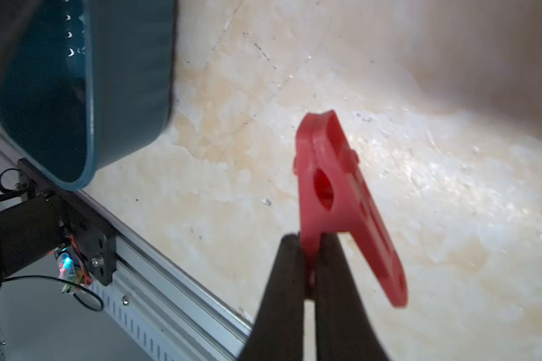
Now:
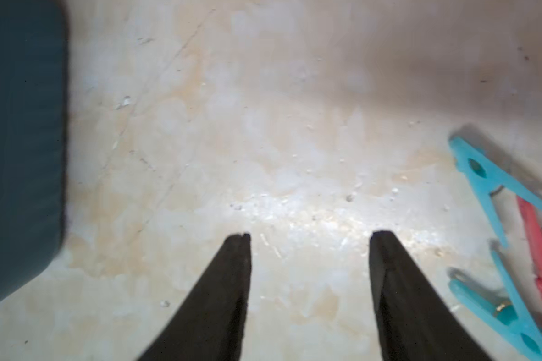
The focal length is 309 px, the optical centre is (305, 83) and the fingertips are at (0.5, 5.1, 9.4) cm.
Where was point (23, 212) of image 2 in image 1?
[136, 78]
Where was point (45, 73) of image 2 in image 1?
out of view
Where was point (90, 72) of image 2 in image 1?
out of view
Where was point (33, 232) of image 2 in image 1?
[145, 102]
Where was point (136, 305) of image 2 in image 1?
[236, 195]
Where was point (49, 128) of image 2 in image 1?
out of view
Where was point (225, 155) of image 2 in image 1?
[360, 52]
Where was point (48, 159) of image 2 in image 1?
[160, 29]
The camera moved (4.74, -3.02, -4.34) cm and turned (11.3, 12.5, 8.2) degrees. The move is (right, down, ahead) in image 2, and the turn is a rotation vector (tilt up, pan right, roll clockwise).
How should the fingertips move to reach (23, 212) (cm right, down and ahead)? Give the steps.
Same point in image 1: (136, 78)
Lens distortion: small, but non-square pixels can throw off triangulation
Estimated depth ≈ 21.0 cm
Right of the camera ≈ -19.3 cm
Down from the camera ≈ 8.2 cm
Offset = (right, down, depth) - fingertips = (-19.3, 8.2, 21.0) - (0.5, 5.1, 9.4) = (-19.8, 3.1, 11.6) cm
Between the fingers? no
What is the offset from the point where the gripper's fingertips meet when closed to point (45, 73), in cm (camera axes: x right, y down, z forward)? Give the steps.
Same point in image 1: out of view, so can't triangulate
Estimated depth ≈ 21.8 cm
Right of the camera = (x - centre x) * depth / focal length = (45 - 305) * 21.8 / 309 = -18.3 cm
Down from the camera = (y - centre y) * depth / focal length = (73 - 83) * 21.8 / 309 = -0.7 cm
Offset = (right, down, depth) - fingertips = (-18.3, -0.7, 21.8) - (0.5, 5.1, 9.4) = (-18.8, -5.8, 12.4) cm
Between the fingers? no
